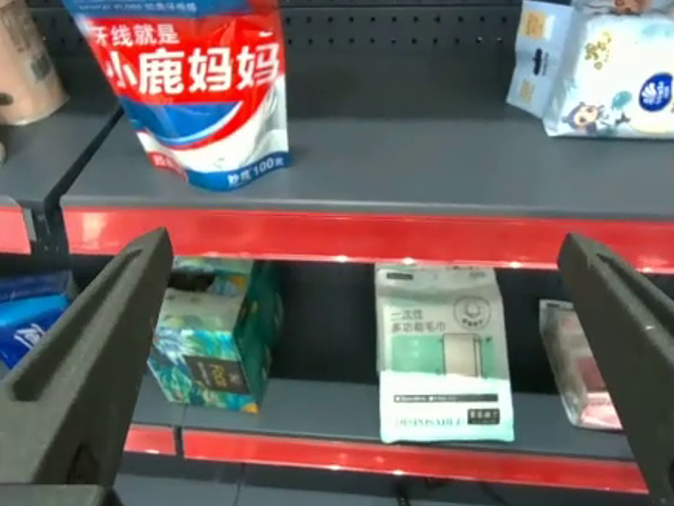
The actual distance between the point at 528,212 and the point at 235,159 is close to 23.5 centimeters.
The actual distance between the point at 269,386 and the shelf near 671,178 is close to 57.9 centimeters.
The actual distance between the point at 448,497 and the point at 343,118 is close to 80.7 centimeters.
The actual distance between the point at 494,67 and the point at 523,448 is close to 48.2 centimeters.
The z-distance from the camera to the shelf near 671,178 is 42.0 centimeters.
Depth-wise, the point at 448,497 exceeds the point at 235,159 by 57.3 centimeters.
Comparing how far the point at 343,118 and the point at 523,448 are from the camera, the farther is the point at 523,448.
